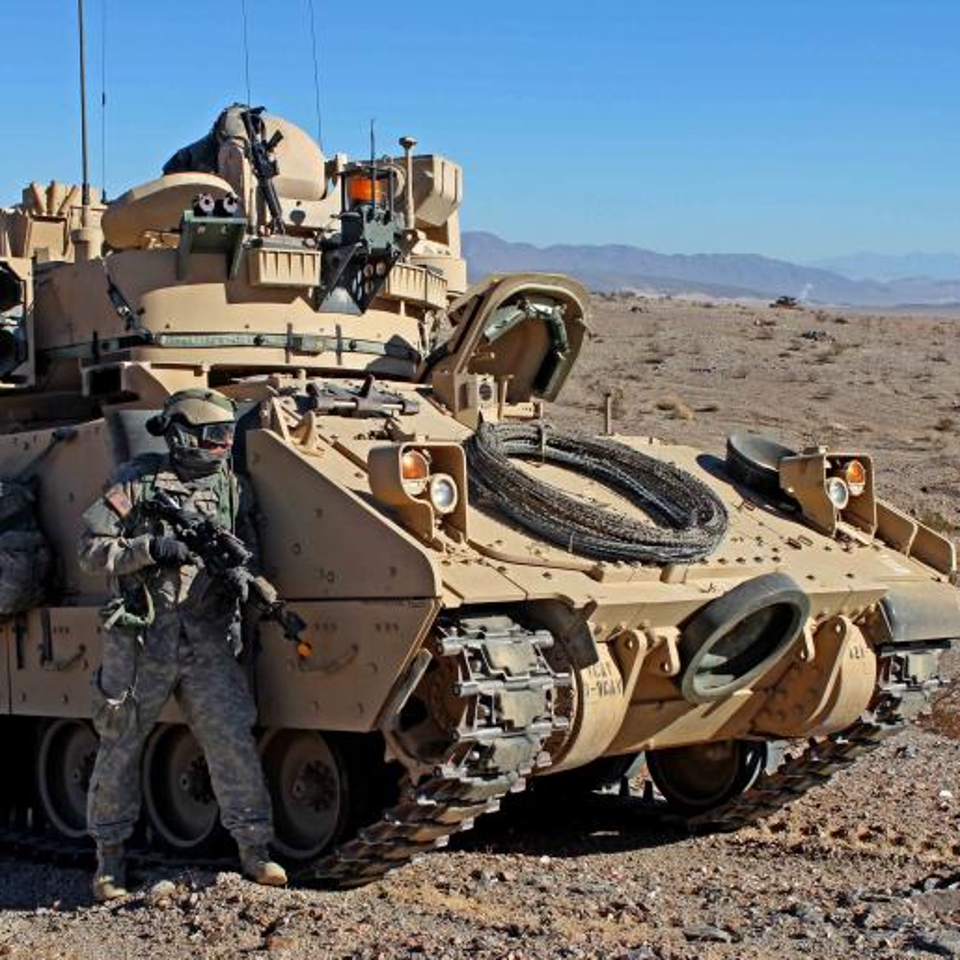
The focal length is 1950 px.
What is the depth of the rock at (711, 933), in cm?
822.7
